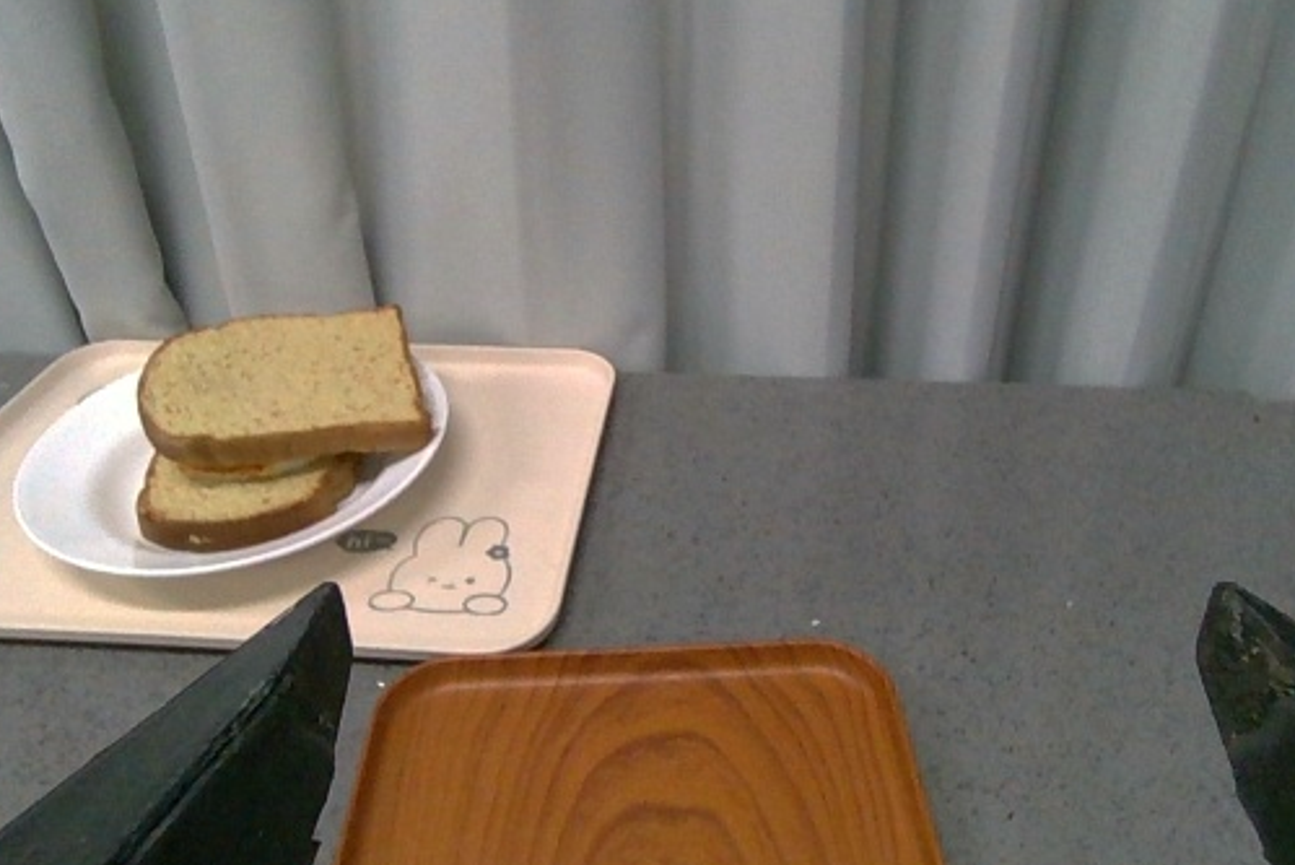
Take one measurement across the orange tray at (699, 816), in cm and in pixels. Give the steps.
Real span ≈ 22.2 cm
Edges: (349, 814), (927, 814)
Span in the image = 927 - 349 = 578 px
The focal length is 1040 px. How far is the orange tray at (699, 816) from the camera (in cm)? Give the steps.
Depth = focal length × real span / span in the image = 1040 × 22.2 / 578 = 39.9 cm
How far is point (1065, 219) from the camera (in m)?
0.648
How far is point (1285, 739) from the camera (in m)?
0.086
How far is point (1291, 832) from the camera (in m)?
0.087
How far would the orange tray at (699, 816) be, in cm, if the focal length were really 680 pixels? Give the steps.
Depth = focal length × real span / span in the image = 680 × 22.2 / 578 = 26.1 cm
